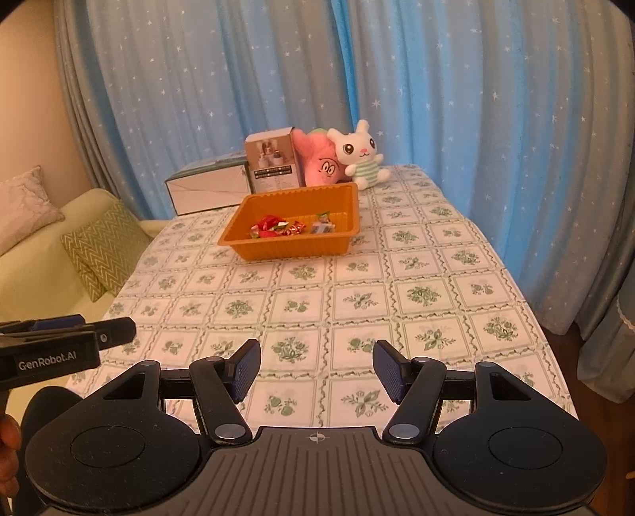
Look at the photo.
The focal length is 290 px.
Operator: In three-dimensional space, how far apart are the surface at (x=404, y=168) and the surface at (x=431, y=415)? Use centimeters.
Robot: 96.9
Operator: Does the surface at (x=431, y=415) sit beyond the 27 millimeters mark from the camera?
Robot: Yes
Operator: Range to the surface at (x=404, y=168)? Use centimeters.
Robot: 91.1
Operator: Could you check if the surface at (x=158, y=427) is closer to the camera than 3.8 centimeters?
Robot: No
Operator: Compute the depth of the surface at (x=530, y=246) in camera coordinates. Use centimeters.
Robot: 103.0
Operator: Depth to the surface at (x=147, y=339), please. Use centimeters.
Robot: 46.5
